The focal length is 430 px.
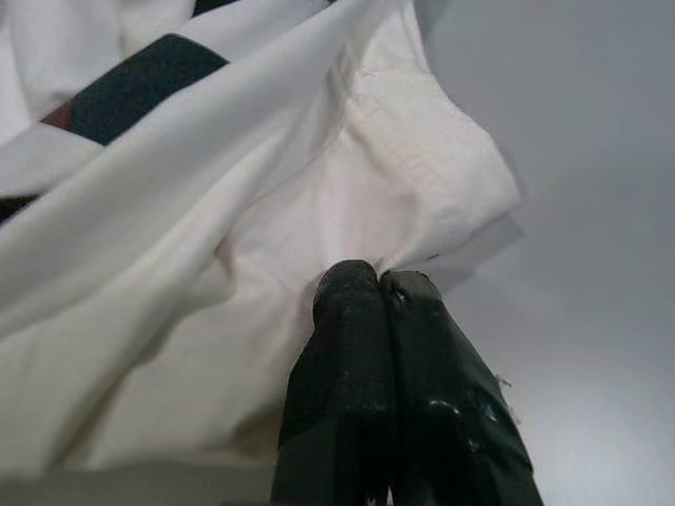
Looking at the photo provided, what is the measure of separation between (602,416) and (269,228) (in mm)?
89

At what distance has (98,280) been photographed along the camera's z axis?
0.087 m

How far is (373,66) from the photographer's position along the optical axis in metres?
0.126

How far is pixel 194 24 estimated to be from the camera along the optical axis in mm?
108

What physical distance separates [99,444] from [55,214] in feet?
0.147

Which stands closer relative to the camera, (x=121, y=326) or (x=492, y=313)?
(x=121, y=326)

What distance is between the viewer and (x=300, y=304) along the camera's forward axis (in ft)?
0.330

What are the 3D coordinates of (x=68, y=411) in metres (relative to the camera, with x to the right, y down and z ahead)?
(-0.051, 0.029, 0.079)

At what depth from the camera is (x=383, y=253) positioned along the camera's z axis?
0.103 metres

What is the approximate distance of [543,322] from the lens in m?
0.109

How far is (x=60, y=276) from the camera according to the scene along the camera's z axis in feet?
0.270

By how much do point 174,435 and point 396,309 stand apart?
5.1 cm

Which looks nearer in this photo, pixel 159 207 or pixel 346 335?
pixel 346 335

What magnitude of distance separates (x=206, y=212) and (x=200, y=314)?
2.3 centimetres

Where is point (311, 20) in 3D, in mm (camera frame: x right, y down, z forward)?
(-8, -62, 112)

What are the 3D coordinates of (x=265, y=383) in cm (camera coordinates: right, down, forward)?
(-1.6, 2.7, 9.2)

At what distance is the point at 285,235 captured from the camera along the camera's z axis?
0.350ft

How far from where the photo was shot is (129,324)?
86 mm
